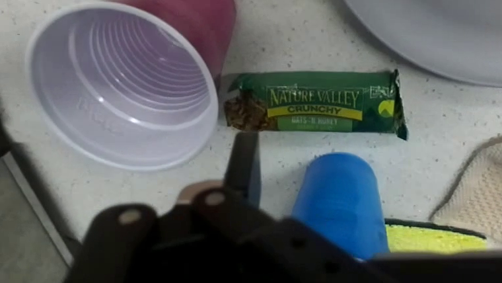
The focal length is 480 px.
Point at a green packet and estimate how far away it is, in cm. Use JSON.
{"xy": [292, 100], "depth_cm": 33.1}
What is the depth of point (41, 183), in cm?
41.8
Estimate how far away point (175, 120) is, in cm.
25.4
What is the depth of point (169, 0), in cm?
21.9
